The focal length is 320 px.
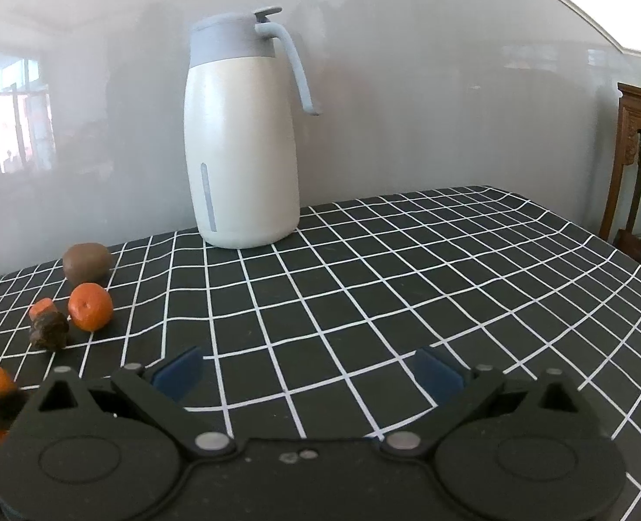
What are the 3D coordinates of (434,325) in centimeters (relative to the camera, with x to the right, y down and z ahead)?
(8.8, 4.9, 23.7)

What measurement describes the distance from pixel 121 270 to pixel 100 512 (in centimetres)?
35.9

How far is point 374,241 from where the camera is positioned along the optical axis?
1.213 ft

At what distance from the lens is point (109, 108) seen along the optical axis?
0.341m

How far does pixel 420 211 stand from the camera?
0.451m

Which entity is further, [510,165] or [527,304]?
[510,165]

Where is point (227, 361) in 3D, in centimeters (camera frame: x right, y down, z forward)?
(-6.3, 6.9, 21.0)

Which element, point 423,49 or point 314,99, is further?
point 423,49

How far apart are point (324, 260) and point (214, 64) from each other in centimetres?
23.6

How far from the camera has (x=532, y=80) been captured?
528mm

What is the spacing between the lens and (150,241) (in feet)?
1.299

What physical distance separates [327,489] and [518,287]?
0.298 m

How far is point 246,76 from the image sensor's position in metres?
0.283

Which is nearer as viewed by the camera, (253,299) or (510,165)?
(253,299)

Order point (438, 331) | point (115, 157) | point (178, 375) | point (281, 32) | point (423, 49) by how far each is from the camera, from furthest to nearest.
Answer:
point (423, 49) > point (115, 157) > point (281, 32) > point (438, 331) > point (178, 375)

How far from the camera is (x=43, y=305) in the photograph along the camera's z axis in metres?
0.226

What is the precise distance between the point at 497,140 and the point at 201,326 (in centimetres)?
62.8

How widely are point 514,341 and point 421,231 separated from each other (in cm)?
20.6

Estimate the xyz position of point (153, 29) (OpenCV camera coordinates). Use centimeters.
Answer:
(-22.2, -31.7, 31.6)

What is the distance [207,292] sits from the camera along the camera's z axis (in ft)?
0.935

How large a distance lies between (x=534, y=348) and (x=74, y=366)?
35.9 centimetres

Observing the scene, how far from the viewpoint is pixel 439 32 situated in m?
0.434

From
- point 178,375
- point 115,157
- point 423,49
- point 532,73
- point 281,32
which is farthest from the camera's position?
point 532,73
